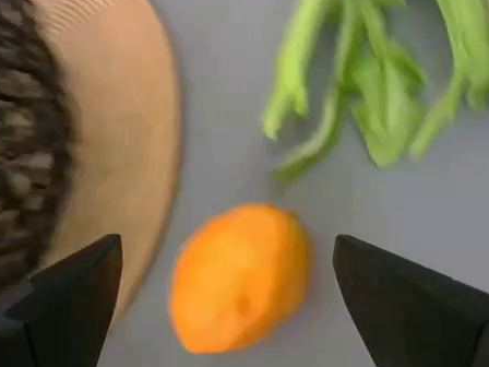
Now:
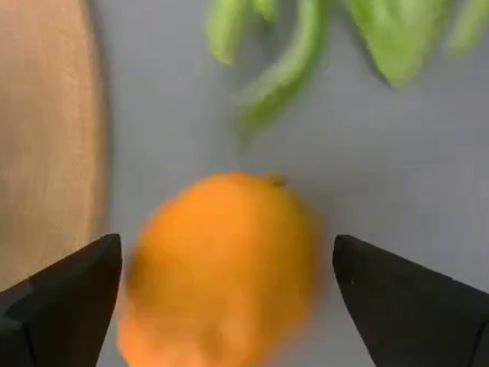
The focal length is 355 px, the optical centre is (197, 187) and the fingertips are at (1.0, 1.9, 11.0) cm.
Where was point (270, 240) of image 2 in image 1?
[287, 252]
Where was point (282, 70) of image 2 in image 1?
[306, 147]
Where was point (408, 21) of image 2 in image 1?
[391, 130]
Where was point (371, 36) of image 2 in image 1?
[367, 136]
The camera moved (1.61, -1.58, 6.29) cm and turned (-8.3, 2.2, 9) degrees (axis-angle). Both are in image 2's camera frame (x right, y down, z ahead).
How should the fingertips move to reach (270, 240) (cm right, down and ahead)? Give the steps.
In image 1: (287, 252)
Lens distortion: small
Without the rotation = (287, 252) rotated by (8.3, -2.2, -9) degrees = (276, 186)
Shift in y = 186 − 240 = -54 px
Pixels from centre = 186 − 187 = -1 px
Depth = (focal length × move down − pixels from centre × move ahead) ÷ shift = (355 × (-1.58) − (-1) × 6.29) ÷ (-54) = (-560.9 − (-6.29)) ÷ (-54) = -554.61 ÷ (-54) = 10.3 cm
Right of the camera = (x − centre x) × depth ÷ focal length = (270 − 197) × 10.3 ÷ 355 = 2.1 cm
Down from the camera = (y − centre y) × depth ÷ focal length = (240 − 187) × 10.3 ÷ 355 = 1.5 cm
Offset = (right, down, depth) − fingertips = (2.1, 1.5, 10.3) − (1.0, 1.9, 11.0) = (1.1, -0.4, -0.7) cm
Would the fingertips close on that exact spot? yes
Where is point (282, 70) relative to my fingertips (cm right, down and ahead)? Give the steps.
In image 1: (306, 147)
Lens distortion: small
Without the rotation = (306, 147) rotated by (8.3, -2.2, -9) degrees = (283, 79)
Shift in y = 79 − 70 = 9 px, too small to triangulate
Depth by eye ≈ 12.4 cm
Right of the camera = (x − centre x) × depth ÷ focal length = (282 − 197) × 12.4 ÷ 355 = 3.0 cm
Down from the camera = (y − centre y) × depth ÷ focal length = (70 − 187) × 12.4 ÷ 355 = -4.1 cm
Offset = (right, down, depth) − fingertips = (3.0, -4.1, 12.4) − (1.0, 1.9, 11.0) = (2.0, -6.0, 1.4) cm
Would the fingertips close on that exact spot? no
